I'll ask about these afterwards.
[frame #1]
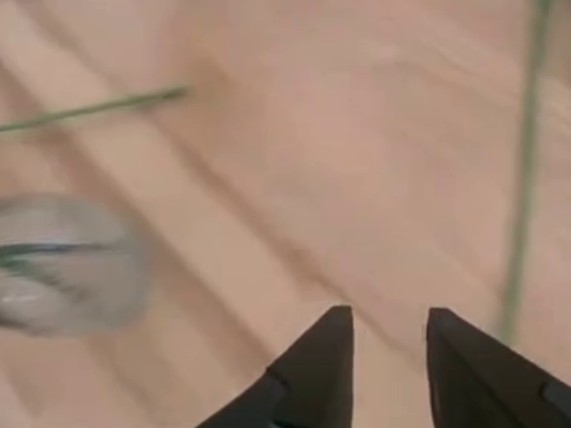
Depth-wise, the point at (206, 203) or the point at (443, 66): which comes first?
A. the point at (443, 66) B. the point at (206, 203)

A

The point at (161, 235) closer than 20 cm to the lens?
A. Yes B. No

B

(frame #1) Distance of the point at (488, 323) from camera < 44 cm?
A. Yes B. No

A

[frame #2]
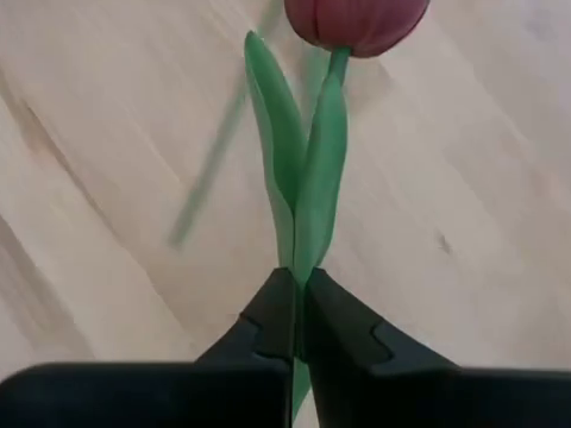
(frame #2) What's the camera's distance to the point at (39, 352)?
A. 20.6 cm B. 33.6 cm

A

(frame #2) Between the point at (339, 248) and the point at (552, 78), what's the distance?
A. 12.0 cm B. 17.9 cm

B

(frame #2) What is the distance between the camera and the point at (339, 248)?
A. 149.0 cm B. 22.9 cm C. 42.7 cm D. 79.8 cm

B

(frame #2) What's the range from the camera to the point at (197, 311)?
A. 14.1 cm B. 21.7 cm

B

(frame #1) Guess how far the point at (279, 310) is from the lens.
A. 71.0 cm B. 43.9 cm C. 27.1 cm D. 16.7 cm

C

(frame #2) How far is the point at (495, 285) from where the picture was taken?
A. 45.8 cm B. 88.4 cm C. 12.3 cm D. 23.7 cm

D

